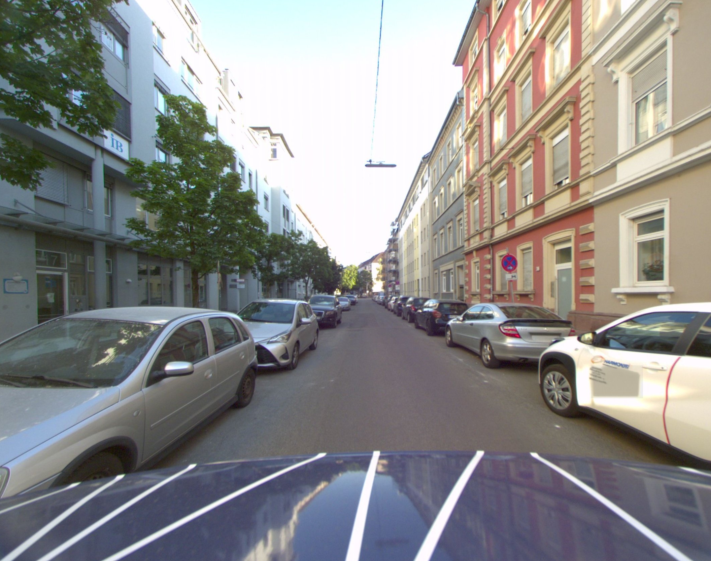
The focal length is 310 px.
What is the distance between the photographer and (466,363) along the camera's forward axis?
286 inches

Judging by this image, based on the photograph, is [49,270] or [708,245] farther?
[49,270]

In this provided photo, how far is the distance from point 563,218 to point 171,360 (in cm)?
1162

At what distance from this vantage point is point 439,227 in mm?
27777

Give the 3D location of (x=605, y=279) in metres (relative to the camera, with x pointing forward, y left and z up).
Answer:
(8.24, -7.18, 0.03)

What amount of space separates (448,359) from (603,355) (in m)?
4.86

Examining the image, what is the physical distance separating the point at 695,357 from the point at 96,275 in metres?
14.7

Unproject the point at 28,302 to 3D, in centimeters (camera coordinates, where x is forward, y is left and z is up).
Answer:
(973, 950, -68)

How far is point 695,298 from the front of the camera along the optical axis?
583 cm

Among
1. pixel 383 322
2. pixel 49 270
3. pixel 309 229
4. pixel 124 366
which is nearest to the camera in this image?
pixel 124 366

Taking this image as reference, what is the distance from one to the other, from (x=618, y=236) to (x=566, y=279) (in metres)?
2.81

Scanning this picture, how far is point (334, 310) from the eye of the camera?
50.6 feet

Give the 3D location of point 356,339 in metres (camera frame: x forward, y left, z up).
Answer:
(11.54, -0.10, -2.28)

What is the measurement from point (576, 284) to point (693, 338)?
8.50m

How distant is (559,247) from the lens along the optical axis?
10649 mm

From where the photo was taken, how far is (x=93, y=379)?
2.60m

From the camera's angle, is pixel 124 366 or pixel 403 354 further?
pixel 403 354

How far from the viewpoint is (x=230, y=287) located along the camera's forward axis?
25.3m

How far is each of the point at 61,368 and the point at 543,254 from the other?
1297 centimetres

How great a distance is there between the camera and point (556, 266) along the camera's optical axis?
10824 millimetres

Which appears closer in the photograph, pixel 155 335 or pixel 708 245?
pixel 155 335

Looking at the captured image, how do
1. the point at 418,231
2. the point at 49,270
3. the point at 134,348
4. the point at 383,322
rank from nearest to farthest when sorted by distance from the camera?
the point at 134,348
the point at 49,270
the point at 383,322
the point at 418,231

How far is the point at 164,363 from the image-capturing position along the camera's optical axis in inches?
117
